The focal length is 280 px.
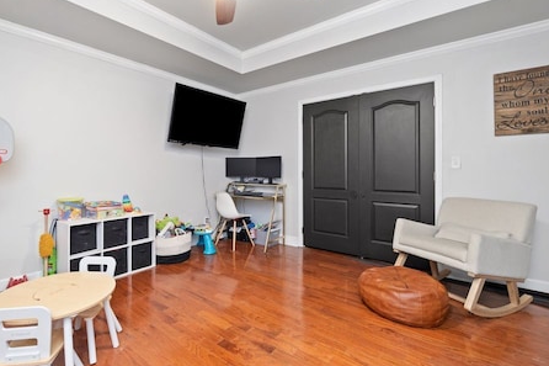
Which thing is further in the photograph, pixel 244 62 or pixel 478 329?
pixel 244 62

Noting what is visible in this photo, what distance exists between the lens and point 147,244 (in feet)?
10.2

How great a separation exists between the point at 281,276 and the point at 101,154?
242cm

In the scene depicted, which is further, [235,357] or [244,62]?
[244,62]

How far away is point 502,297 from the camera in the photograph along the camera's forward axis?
2.86 metres

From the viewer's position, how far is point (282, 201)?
4.39m

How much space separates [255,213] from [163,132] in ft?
6.49

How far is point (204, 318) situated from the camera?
6.87 feet

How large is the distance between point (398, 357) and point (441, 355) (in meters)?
0.28

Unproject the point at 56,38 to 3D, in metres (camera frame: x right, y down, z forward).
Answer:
(-2.20, -1.44, 2.51)

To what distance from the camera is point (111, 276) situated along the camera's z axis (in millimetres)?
1735

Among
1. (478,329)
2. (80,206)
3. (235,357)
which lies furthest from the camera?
(80,206)

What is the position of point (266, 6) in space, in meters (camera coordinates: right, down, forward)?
(-0.11, -1.69, 2.70)

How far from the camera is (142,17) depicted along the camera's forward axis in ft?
8.27

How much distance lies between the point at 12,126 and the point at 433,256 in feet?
12.9

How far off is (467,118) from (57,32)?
4182 millimetres

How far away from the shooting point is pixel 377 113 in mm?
3669

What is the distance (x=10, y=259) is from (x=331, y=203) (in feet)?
11.9

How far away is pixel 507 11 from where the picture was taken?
2629mm

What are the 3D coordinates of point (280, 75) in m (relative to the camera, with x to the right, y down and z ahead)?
(0.03, -1.50, 3.97)

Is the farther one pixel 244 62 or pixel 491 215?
pixel 244 62

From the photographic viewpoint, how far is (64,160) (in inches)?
104

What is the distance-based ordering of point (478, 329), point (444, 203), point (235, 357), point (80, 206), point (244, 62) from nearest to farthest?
point (235, 357) < point (478, 329) < point (80, 206) < point (444, 203) < point (244, 62)
